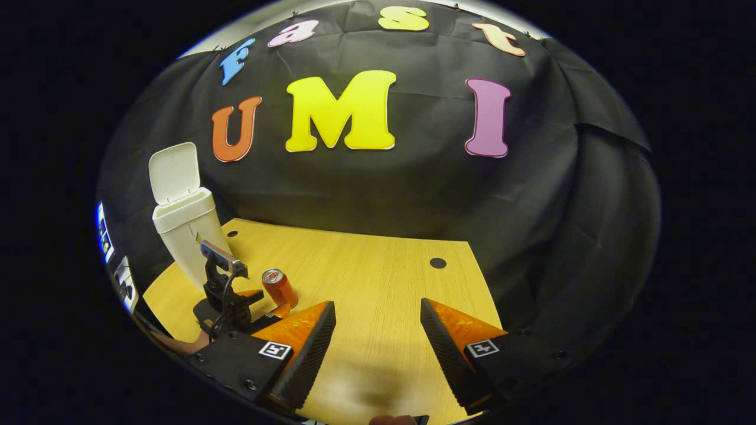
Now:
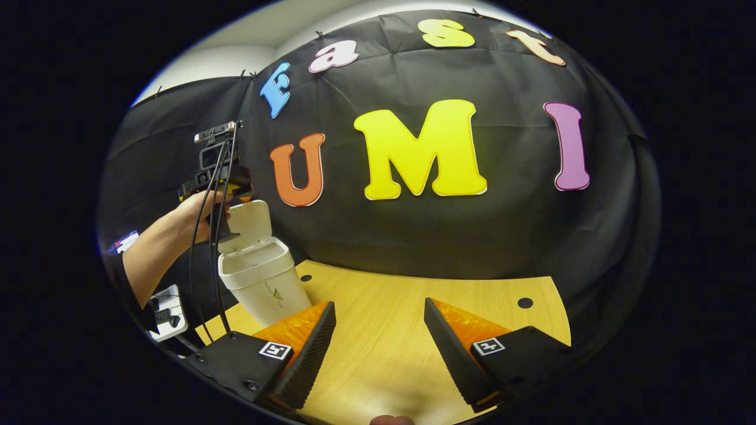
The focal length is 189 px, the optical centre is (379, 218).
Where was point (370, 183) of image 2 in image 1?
[291, 137]
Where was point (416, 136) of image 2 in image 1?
[336, 98]
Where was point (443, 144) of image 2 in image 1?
[359, 105]
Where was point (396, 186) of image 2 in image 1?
[312, 140]
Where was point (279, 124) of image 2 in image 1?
[227, 90]
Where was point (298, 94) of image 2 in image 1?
[251, 64]
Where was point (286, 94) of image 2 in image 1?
[240, 65]
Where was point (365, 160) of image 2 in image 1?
[290, 118]
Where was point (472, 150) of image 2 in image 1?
[385, 111]
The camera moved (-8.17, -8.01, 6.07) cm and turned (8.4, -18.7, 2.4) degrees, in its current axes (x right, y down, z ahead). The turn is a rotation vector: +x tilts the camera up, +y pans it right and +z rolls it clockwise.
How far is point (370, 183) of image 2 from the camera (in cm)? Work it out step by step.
Same point in image 1: (291, 137)
Lens distortion: too large to triangulate
Depth by eye ≈ 56.1 cm
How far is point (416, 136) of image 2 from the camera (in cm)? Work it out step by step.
Same point in image 1: (336, 98)
Lens distortion: too large to triangulate
Depth by eye ≈ 46.5 cm
